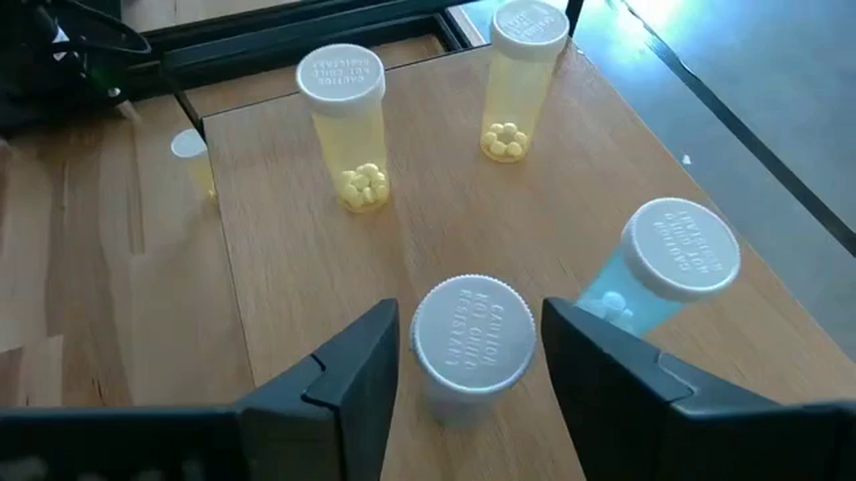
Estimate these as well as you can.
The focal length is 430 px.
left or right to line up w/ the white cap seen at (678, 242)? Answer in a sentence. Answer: Measured against the claw, the white cap seen at (678, 242) lies right.
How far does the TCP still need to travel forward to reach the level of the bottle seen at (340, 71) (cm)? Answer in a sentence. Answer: The bottle seen at (340, 71) lies ahead of the gripper tips, along the gripper axis, by 4.5 cm.
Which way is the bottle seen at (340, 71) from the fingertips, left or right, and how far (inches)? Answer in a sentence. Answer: Laterally, the bottle seen at (340, 71) lies away from the gripper tips by 1.6 in left.
